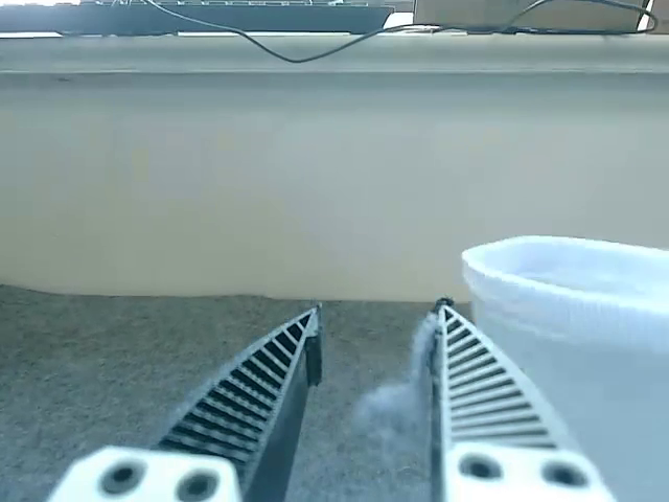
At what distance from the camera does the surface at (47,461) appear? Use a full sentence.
Relative to the camera, the surface at (47,461) sits at a depth of 316 mm.
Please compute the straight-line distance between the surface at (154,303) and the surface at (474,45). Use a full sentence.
Taking depth into account, the surface at (154,303) and the surface at (474,45) are 416 mm apart.
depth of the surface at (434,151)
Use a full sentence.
In this image, the depth of the surface at (434,151) is roughly 474 mm.
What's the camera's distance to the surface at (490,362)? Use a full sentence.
Along the camera's viewing axis, the surface at (490,362) is 105 mm out.
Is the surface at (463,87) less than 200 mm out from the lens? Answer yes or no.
No
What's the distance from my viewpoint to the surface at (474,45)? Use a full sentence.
From the lens, the surface at (474,45) is about 417 mm away.
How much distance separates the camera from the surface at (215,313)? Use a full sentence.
The photo places the surface at (215,313) at a depth of 509 mm.
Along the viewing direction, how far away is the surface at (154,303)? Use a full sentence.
The camera is separated from the surface at (154,303) by 525 mm.
